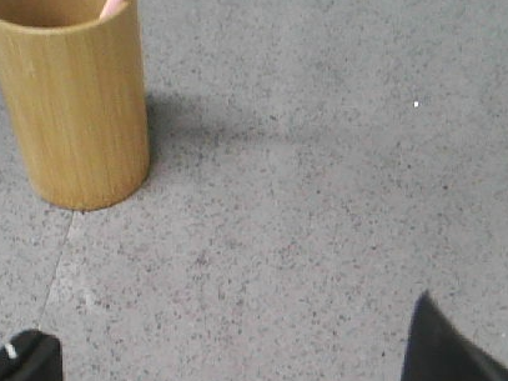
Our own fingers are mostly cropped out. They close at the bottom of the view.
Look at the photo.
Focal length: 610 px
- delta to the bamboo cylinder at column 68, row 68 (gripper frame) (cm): 7.9 left, 2.5 up and 21.0 forward
